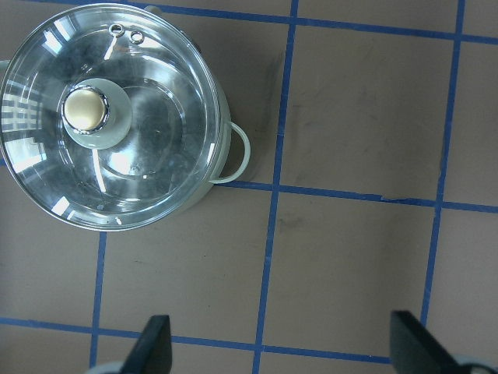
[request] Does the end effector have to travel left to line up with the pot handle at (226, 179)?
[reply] yes
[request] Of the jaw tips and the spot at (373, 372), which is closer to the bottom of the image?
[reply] The spot at (373, 372) is closer to the bottom edge than the jaw tips.
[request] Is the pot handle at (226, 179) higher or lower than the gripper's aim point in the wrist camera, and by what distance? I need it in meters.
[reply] 0.039 metres up in the wrist view.
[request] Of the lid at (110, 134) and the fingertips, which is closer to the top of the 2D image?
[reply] The lid at (110, 134) is nearer the top of the 2D image than the fingertips.
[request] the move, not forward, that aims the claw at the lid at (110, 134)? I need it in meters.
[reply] The move is 0.146 metres left and 0.091 metres up.
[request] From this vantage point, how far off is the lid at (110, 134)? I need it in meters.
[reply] About 0.341 metres.
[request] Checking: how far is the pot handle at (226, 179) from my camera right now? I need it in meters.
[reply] About 0.467 metres.
